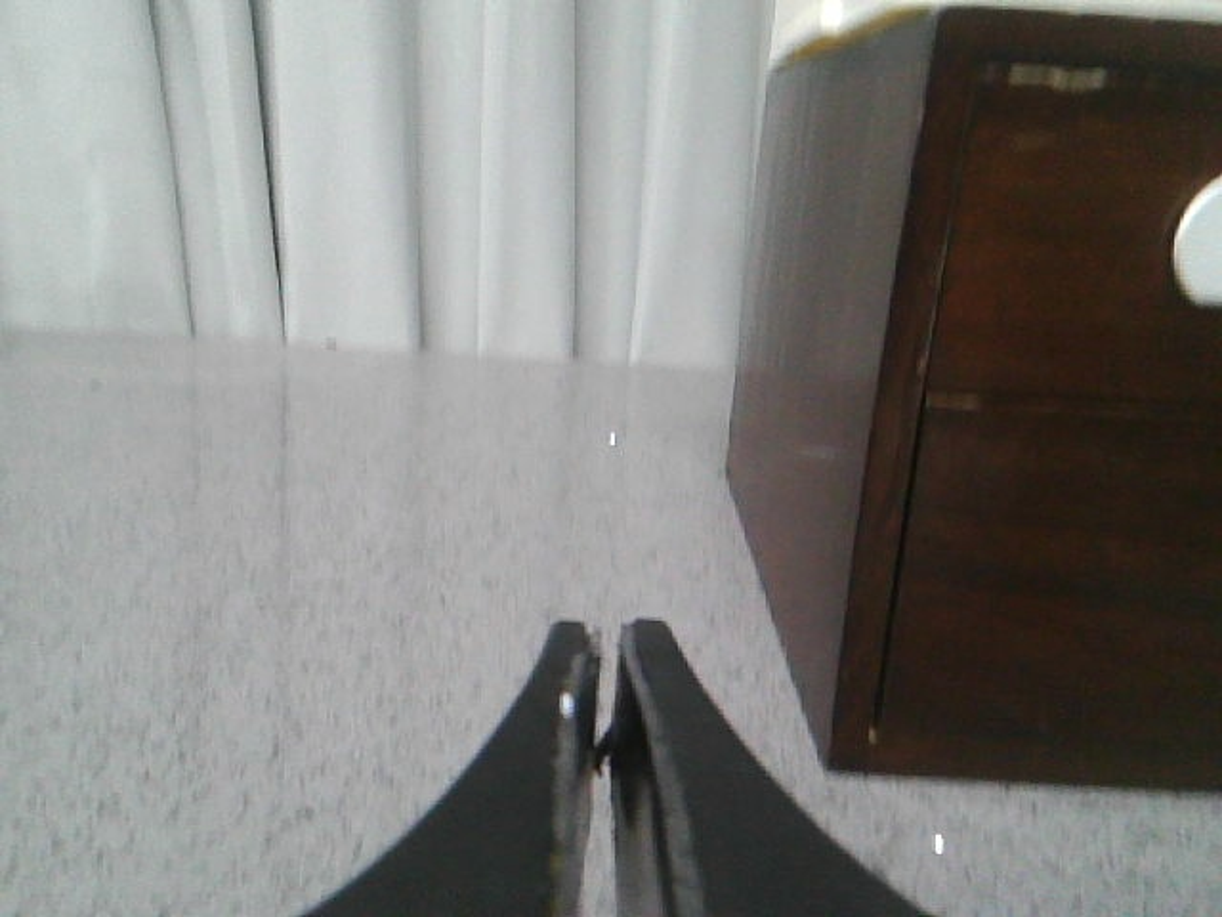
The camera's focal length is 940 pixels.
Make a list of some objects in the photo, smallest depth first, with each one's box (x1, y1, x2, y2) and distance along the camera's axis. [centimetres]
dark brown wooden cabinet: [727, 10, 1222, 787]; 25.4 cm
white curtain: [0, 0, 771, 365]; 70.3 cm

